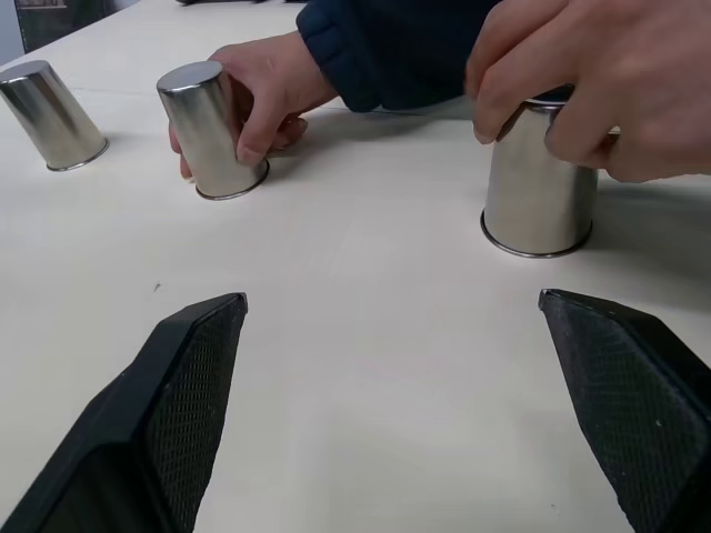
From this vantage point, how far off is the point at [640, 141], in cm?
I'd estimate 14.9 centimetres.
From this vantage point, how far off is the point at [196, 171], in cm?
I'd estimate 30.4 centimetres.
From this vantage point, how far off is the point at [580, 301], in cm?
I'd estimate 9.0 centimetres.
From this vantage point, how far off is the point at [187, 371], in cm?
I'd estimate 6.9 centimetres.
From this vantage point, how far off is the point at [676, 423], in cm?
I'd estimate 6.1 centimetres.
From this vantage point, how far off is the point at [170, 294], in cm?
I'd estimate 24.9 centimetres.
